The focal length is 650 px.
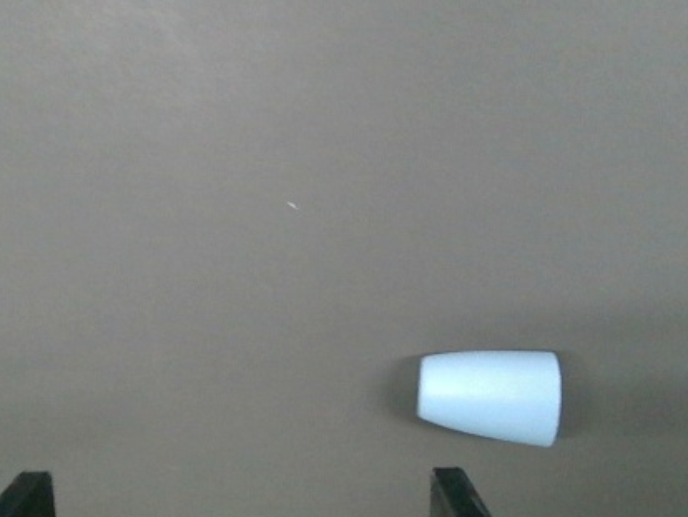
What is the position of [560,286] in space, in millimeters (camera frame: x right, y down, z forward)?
(184, 24, 569)

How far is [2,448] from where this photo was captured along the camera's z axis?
620mm

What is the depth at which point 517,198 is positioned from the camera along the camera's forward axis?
0.56 metres

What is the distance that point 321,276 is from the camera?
57.5 cm

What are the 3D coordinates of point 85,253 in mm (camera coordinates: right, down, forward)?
(-240, -5, 579)

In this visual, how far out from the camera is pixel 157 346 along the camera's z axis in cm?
59.2

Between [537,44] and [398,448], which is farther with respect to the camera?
[398,448]

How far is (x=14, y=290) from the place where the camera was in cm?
58.8

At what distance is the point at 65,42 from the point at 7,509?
20.28 inches

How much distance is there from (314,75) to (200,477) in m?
0.39

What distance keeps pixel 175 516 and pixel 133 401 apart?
0.412 feet

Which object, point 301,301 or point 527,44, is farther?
point 301,301

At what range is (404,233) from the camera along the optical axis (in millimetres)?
566

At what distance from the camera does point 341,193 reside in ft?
1.84

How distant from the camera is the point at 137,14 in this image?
539 mm

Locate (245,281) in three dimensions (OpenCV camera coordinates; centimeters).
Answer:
(-9.0, 2.1, 57.8)

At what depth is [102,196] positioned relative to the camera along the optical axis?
569 millimetres

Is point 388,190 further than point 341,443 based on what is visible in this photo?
No

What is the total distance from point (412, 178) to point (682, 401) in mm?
305

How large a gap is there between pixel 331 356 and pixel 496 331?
147mm

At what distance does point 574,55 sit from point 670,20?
0.07 meters
